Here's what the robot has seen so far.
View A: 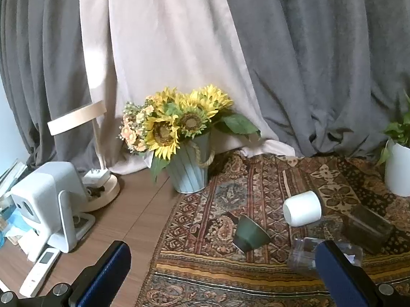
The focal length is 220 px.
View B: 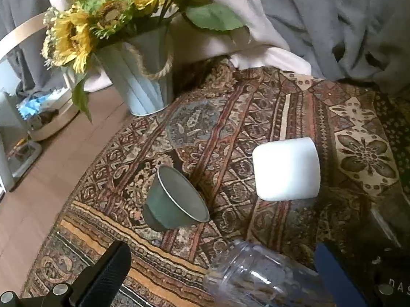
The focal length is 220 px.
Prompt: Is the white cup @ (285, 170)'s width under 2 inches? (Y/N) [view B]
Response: N

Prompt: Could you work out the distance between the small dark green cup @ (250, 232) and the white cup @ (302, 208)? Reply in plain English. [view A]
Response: The white cup @ (302, 208) lies at a distance from the small dark green cup @ (250, 232) of about 4.8 inches.

